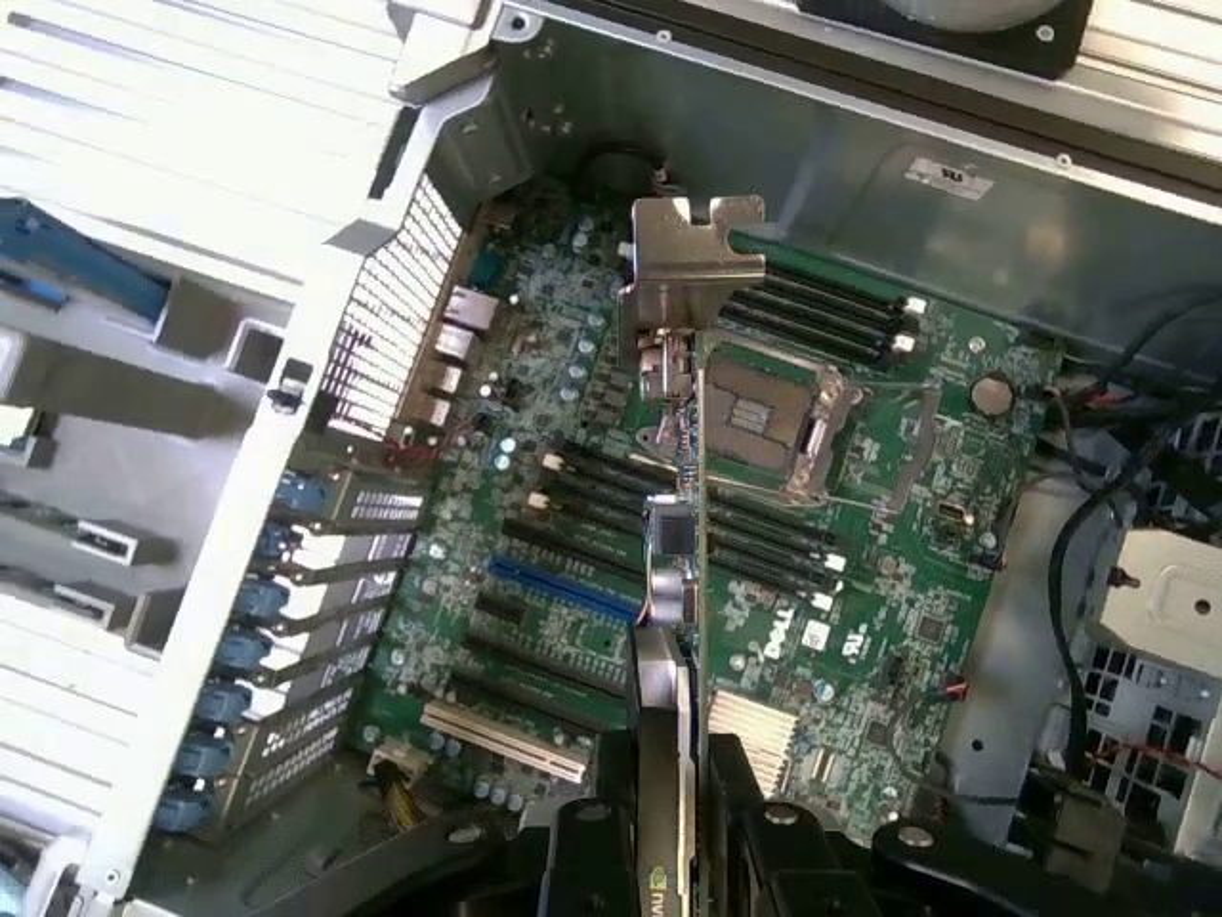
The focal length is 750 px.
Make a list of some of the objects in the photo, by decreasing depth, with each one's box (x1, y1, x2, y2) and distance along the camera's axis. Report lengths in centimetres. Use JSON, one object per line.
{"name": "green motherboard", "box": [351, 183, 1062, 841], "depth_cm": 37.9}
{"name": "black cable", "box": [1035, 437, 1107, 478], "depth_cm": 37.9}
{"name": "black cable", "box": [1073, 392, 1222, 430], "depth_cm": 37.2}
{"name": "black cable", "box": [1094, 292, 1222, 392], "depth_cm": 34.7}
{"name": "black cable", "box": [1048, 426, 1174, 779], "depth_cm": 34.1}

